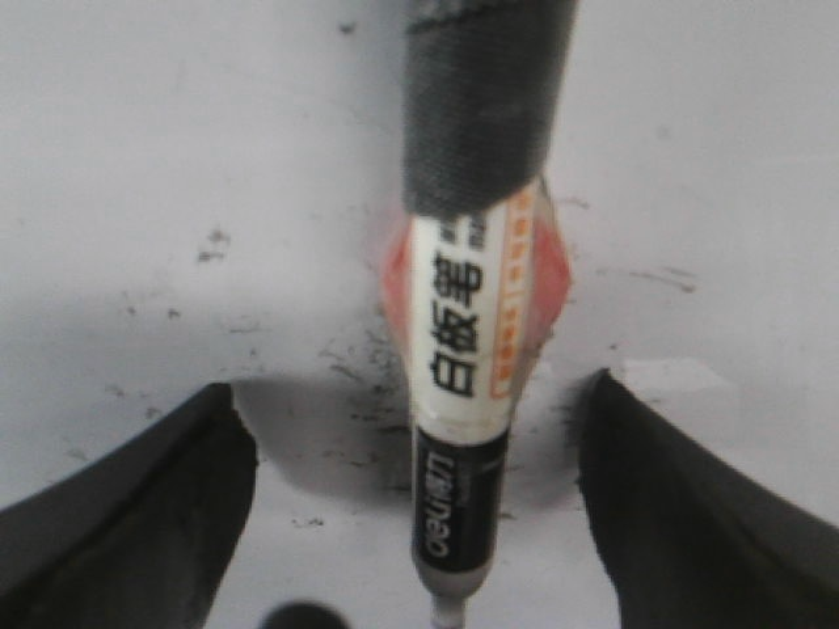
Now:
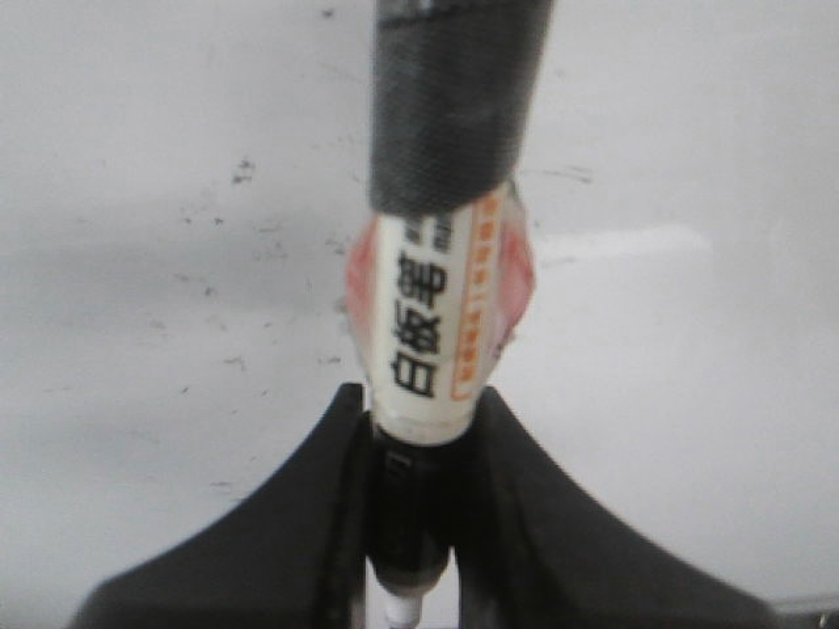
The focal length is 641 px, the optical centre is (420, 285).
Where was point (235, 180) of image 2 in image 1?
[201, 257]
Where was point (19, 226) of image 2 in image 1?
out of view
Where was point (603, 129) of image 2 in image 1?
[717, 216]
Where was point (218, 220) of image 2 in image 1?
[173, 313]
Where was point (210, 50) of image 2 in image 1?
[180, 70]
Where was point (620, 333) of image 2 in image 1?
hidden
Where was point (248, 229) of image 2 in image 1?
[213, 328]
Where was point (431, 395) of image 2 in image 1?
moved
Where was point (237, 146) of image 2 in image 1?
[208, 209]
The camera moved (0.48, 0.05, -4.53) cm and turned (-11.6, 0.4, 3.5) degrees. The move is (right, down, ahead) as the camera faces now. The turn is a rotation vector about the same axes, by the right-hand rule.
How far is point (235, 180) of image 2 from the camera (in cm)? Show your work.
In image 1: (201, 257)
Lens distortion: small
Corrected for the turn = (201, 257) rotated by (11.6, -0.4, -3.5) degrees = (184, 138)
Disparity in x = 184 − 235 = -51 px
Pixels from centre = 184 − 420 = -236 px
Depth = (focal length × move right − pixels from centre × move ahead) ÷ disparity = (641 × 0.48 − (-236) × (-4.53)) ÷ (-51) = (307.68 − 1069.08) ÷ (-51) = -761.4 ÷ (-51) = 14.9 cm
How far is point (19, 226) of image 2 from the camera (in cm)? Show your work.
In image 1: out of view, so can't triangulate
Depth by eye ≈ 15.7 cm
